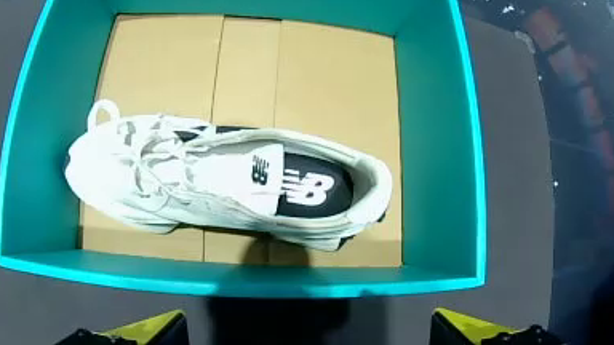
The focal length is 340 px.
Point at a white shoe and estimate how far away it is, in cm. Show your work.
Location: (224, 178)
Endpoints: (221, 228), (237, 128)
Size in the image = sqrt((237 - 221)^2 + (228 - 128)^2) = 101 px
Actual size: about 7.5 cm
Depth = focal length * actual size / size in the image = 340 * 7.5 / 101 = 25.2 cm
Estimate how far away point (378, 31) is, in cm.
38.1
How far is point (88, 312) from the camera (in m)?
0.30
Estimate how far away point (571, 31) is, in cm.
50.0
